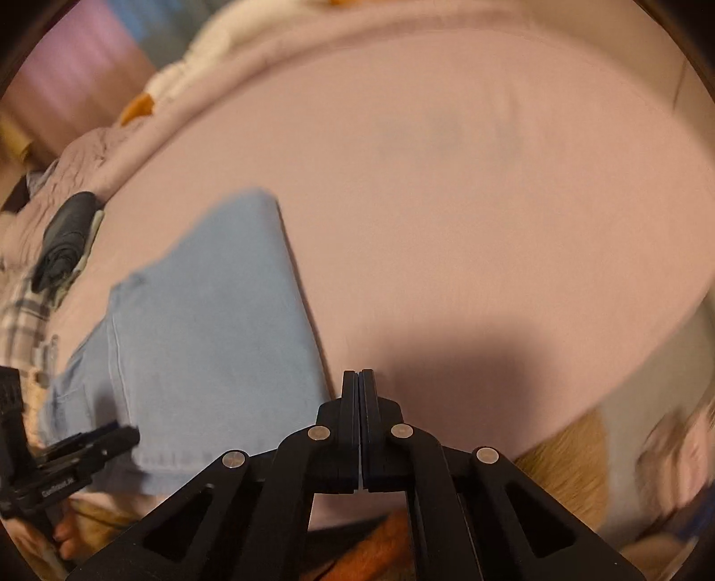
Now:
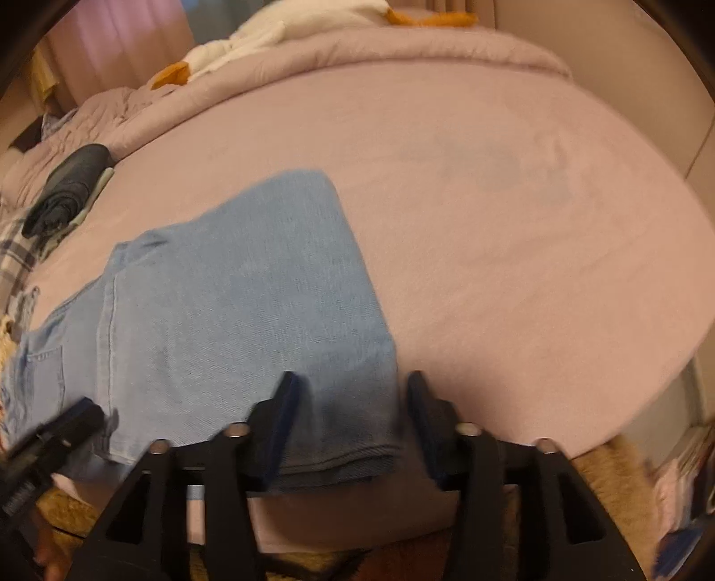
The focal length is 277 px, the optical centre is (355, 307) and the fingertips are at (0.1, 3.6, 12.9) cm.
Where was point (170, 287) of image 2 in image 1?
[154, 320]
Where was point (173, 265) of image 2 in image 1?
[153, 300]
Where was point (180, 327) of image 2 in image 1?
[165, 354]
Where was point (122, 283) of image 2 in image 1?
[120, 322]
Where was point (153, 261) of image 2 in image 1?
[139, 299]
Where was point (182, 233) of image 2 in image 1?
[155, 270]
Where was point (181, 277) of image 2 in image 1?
[160, 310]
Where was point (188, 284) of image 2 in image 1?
[165, 316]
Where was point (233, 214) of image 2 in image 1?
[185, 248]
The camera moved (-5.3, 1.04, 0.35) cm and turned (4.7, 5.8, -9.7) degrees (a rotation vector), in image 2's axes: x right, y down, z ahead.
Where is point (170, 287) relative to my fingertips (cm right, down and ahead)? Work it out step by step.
In image 1: (154, 320)
Lens distortion: too large to triangulate
Depth ≈ 15.0 cm
Right of the camera ≈ -11.9 cm
Down from the camera ≈ -1.3 cm
Offset = (right, down, depth) − fingertips = (-11.9, -1.3, 15.0) − (0.1, 3.6, 12.9) = (-12.0, -4.9, 2.1) cm
Between the fingers? no
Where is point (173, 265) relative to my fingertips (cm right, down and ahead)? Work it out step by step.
In image 1: (153, 300)
Lens distortion: too large to triangulate
Depth ≈ 15.5 cm
Right of the camera ≈ -12.2 cm
Down from the camera ≈ -2.8 cm
Offset = (right, down, depth) − fingertips = (-12.2, -2.8, 15.5) − (0.1, 3.6, 12.9) = (-12.3, -6.4, 2.6) cm
Between the fingers? no
